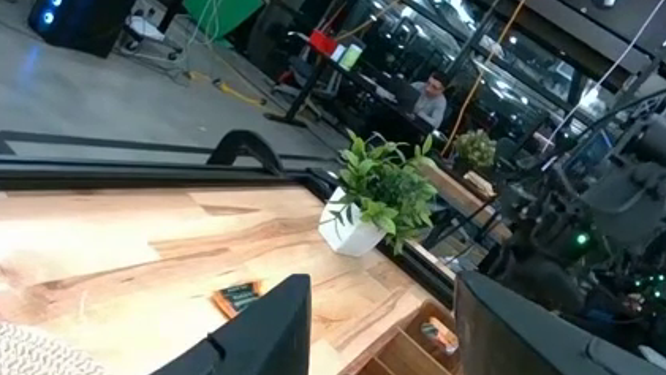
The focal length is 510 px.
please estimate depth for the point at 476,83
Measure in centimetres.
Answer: Roughly 366.3cm.
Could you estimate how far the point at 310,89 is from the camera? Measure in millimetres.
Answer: Roughly 3869mm.
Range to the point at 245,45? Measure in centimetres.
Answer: Roughly 402.2cm.
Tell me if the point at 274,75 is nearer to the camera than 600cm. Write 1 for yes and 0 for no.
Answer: 1
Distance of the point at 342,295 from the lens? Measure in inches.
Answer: Roughly 22.6in.
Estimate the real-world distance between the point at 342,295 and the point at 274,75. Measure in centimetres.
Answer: Roughly 356.6cm.
